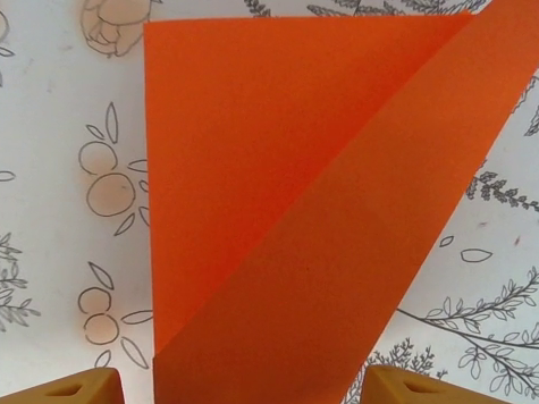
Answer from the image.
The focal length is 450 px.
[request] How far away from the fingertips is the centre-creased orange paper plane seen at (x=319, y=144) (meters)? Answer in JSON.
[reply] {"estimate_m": 0.06}
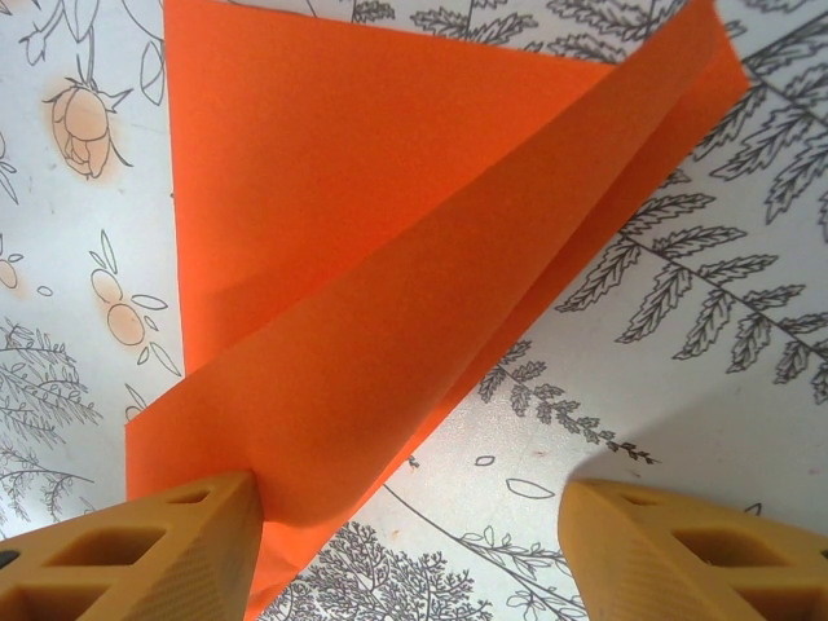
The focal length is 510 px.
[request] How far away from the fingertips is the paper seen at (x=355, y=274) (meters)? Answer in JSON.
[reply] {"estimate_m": 0.04}
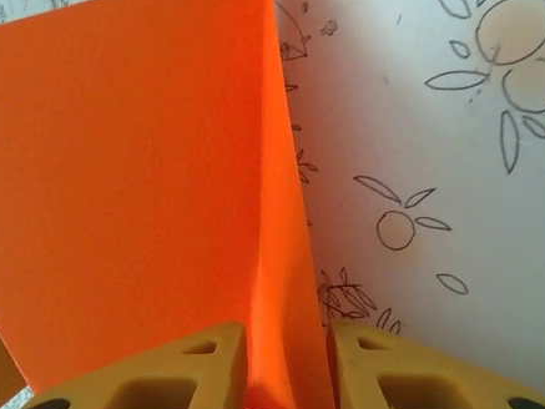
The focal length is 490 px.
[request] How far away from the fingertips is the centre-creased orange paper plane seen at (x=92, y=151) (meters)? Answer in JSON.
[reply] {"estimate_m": 0.05}
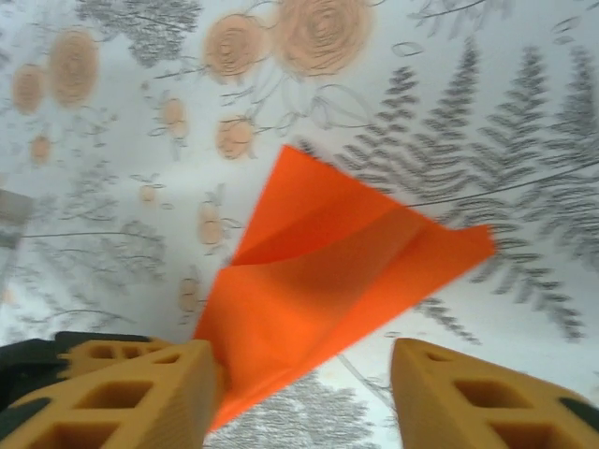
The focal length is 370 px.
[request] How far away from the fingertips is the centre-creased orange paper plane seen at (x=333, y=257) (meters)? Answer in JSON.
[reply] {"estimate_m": 0.05}
